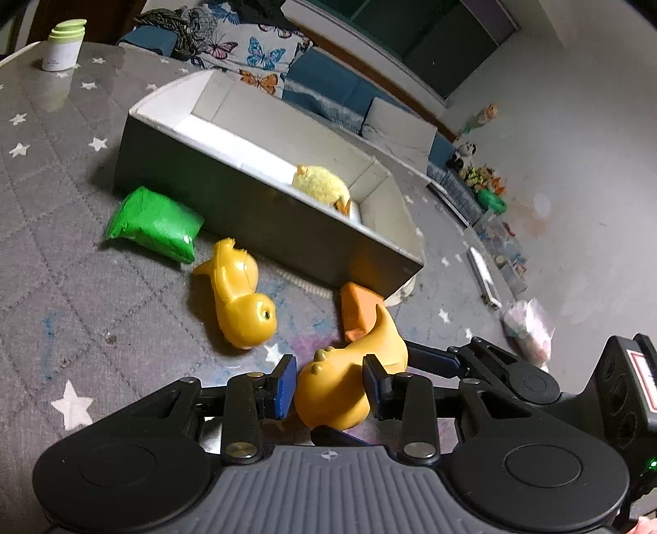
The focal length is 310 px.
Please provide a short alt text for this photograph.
A black robotic gripper reaches towards yellow toys beside an open box on a patterned surface.
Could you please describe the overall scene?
A black gripper is positioned over a grey, patterned surface, close to several yellow objects and a green packet. An open box with a pale interior holds a fluffy yellow toy. Cushions, one of them decorated with butterflies, and a plain pale wall are visible in the background.
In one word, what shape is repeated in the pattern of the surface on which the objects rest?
Stars
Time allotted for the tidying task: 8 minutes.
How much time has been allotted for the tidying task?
8 minutes
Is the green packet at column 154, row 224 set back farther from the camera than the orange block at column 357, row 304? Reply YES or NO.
NO
